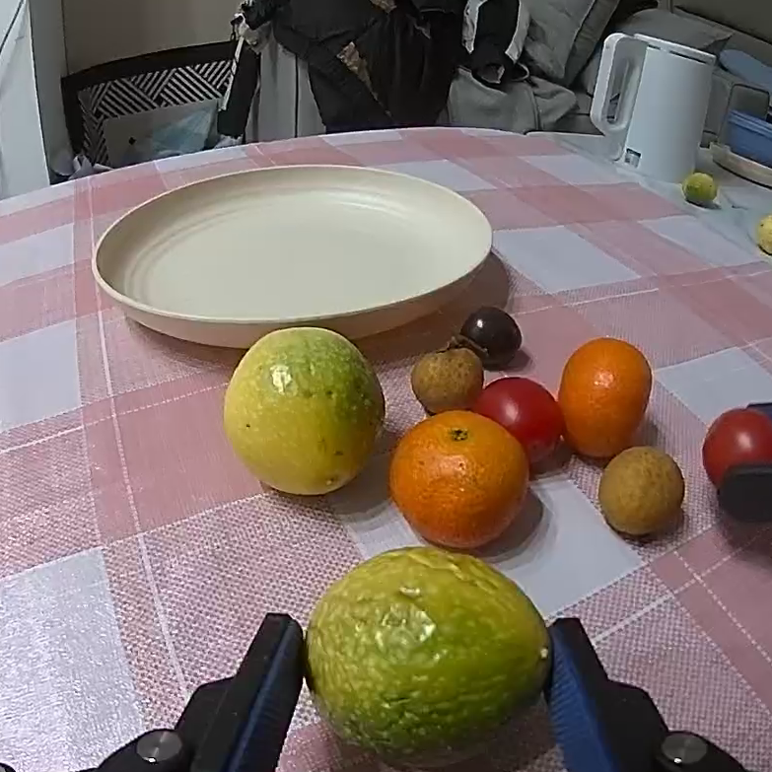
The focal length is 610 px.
Question: how wide is the green-yellow fruit located at (424, 648), more than 10 centimeters?
(A) No
(B) Yes
Answer: (A) No

Question: which one is more distant the tomato located at (517, 403) or the white kettle located at (654, 127)
(A) the tomato
(B) the white kettle
Answer: (B) the white kettle

Question: I want to know how far the green-yellow fruit located at (424, 648) is from the camera.
(A) 20 centimeters
(B) 10 centimeters
Answer: (B) 10 centimeters

